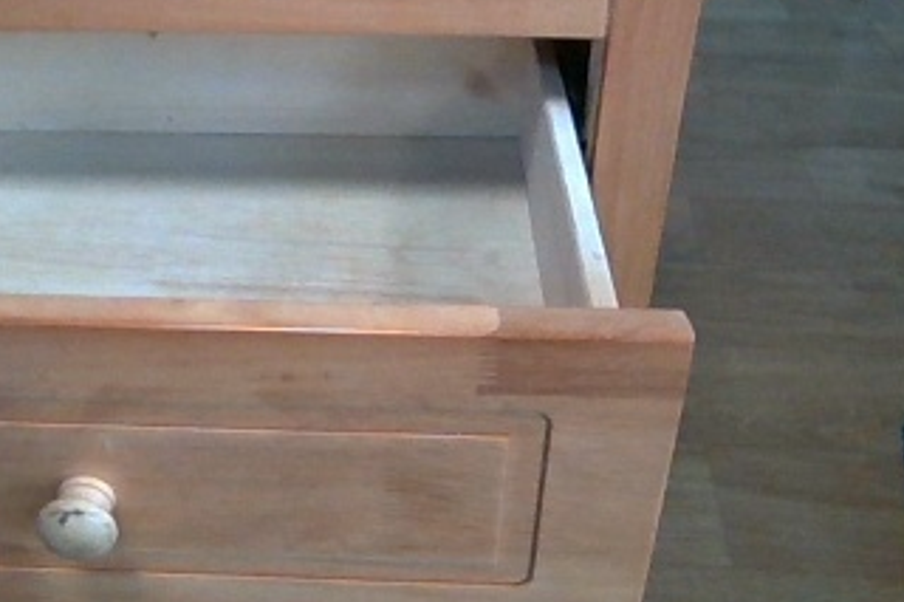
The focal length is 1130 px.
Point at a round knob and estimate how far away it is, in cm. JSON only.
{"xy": [80, 532], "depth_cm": 34.4}
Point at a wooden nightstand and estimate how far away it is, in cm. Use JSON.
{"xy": [193, 151], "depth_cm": 60.3}
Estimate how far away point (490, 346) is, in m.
0.32
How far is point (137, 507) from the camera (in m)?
0.36
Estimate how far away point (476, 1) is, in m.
0.46
